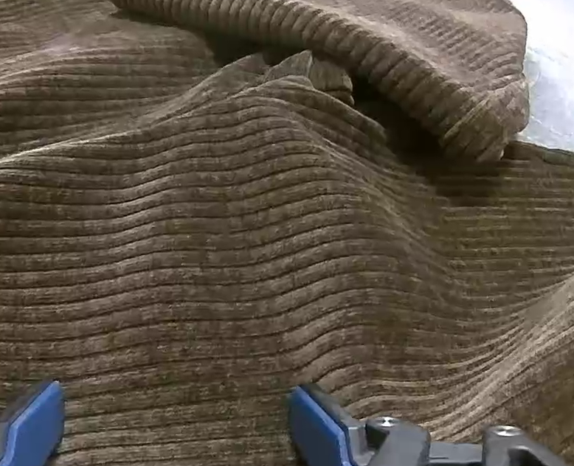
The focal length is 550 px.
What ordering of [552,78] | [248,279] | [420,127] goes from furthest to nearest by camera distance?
[552,78] > [420,127] > [248,279]

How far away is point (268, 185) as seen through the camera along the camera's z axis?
20.1 cm

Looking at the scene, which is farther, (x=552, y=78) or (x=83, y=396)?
(x=552, y=78)

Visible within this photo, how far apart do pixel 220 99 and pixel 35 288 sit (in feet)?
0.367

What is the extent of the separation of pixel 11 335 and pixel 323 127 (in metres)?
0.146

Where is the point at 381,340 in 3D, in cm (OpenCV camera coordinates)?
(3.1, 3.4, 17.7)

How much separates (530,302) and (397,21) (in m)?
0.198

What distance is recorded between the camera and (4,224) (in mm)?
170

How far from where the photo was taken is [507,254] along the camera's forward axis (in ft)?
0.748

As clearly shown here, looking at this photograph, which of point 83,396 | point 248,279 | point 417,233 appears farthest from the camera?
point 417,233

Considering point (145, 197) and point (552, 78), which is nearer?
point (145, 197)

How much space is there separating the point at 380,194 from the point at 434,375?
0.250ft

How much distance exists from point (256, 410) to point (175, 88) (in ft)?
0.534

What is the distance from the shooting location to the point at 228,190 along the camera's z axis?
0.650 ft

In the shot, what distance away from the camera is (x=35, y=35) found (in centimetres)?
28.8

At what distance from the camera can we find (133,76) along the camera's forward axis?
24.9cm

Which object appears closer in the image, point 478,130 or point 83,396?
point 83,396

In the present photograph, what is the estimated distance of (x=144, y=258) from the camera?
17.8 centimetres

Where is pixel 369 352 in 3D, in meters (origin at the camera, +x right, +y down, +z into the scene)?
(0.027, 0.038, 0.173)

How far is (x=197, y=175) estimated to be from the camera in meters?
0.199

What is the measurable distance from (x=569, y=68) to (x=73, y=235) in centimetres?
47.0

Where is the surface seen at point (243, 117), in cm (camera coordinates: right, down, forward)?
(-1.7, -4.6, 21.8)

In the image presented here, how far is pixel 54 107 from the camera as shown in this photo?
221 mm
